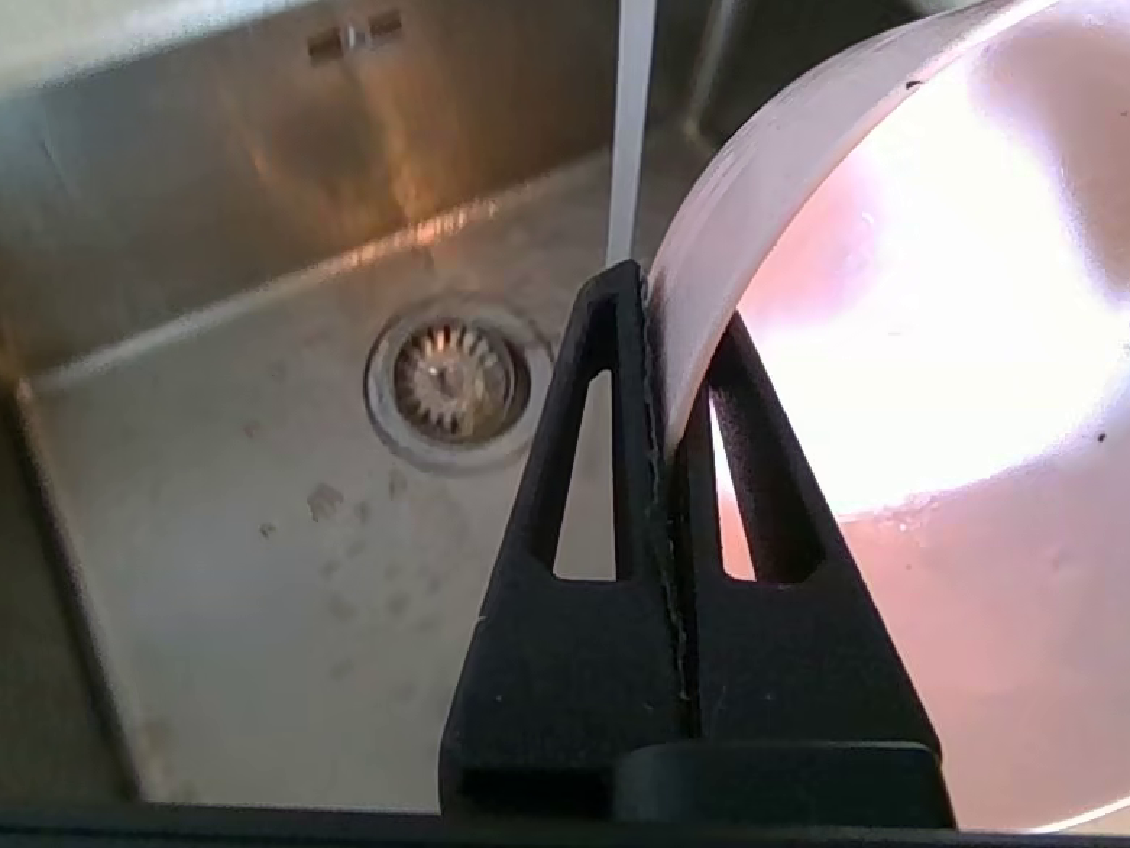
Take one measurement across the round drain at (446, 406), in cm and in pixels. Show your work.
Real span ≈ 11.4 cm
Opposite edges: (428, 469), (479, 297)
Span in pixels = √((479 - 428)² + (469 - 297)²) = 179 px
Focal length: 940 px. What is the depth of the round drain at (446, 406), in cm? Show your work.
Depth = focal length × real span / span in pixels = 940 × 11.4 / 179 = 59.9 cm
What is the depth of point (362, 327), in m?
0.577
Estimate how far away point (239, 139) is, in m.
0.471
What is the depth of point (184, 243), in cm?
51.2
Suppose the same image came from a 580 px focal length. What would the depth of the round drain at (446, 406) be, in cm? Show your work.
Depth = focal length × real span / span in pixels = 580 × 11.4 / 179 = 36.9 cm
